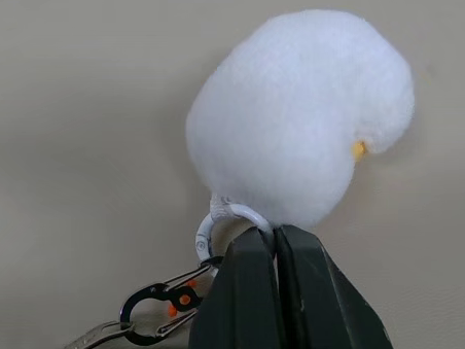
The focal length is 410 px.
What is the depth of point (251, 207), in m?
0.098
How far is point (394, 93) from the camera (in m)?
0.100
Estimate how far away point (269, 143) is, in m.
0.090
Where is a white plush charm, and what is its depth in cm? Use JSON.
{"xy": [312, 94], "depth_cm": 9.3}
